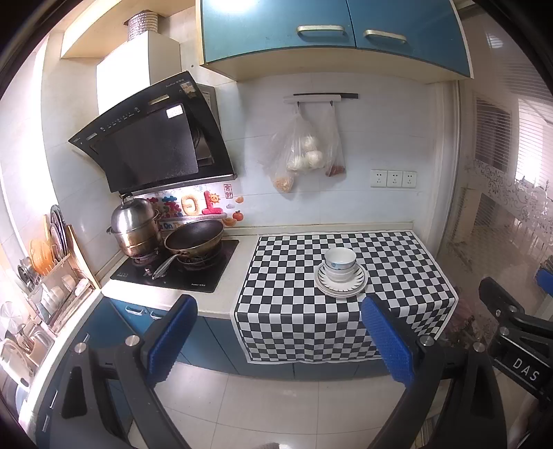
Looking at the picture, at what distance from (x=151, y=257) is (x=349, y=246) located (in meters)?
1.089

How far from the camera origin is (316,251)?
102.2cm

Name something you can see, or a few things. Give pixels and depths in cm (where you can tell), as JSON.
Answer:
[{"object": "dish rack", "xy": [52, 276]}, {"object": "steel steamer pot", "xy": [137, 228], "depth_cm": 94.5}, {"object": "dark wok", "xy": [195, 238], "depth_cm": 106.0}, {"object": "black-and-white checked cloth", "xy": [397, 269], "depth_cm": 82.0}, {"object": "stove", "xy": [180, 266], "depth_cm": 102.0}]

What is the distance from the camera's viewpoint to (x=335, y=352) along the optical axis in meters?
0.779

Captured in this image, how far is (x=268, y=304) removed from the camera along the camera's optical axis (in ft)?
2.488

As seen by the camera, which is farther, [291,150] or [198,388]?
[198,388]

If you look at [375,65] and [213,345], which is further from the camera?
[213,345]

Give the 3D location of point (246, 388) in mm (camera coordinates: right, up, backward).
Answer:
(-195, -998, -1108)

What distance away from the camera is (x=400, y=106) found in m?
0.761

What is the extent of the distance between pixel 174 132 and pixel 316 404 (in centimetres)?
163.0

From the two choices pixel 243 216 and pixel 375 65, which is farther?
pixel 243 216

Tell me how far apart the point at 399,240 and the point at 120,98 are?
1626 mm

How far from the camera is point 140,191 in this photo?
3.611ft

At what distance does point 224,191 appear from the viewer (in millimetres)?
1135

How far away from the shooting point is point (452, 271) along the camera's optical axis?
0.783m

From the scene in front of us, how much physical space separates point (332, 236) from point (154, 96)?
1.075 m

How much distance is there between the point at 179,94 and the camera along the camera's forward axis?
58.8cm

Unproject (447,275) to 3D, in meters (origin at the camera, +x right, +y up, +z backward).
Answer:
(0.895, -0.213, -0.832)
